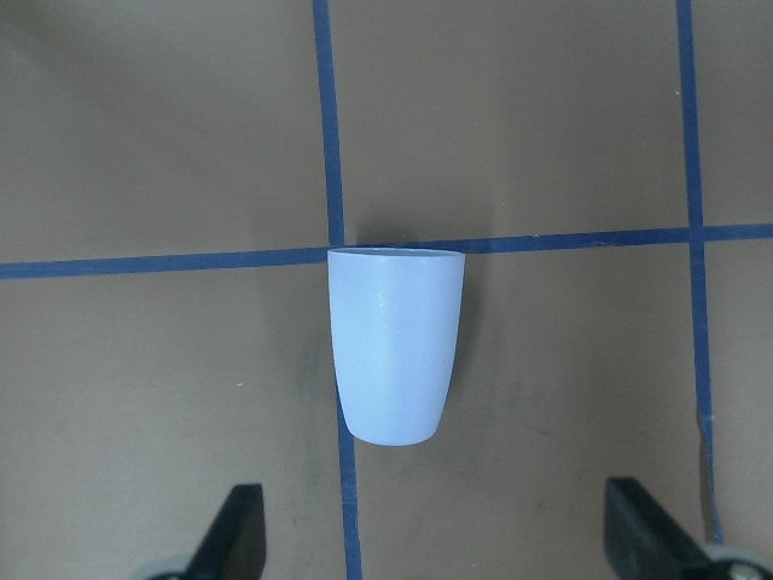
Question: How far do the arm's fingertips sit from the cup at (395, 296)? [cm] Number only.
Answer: 13.8

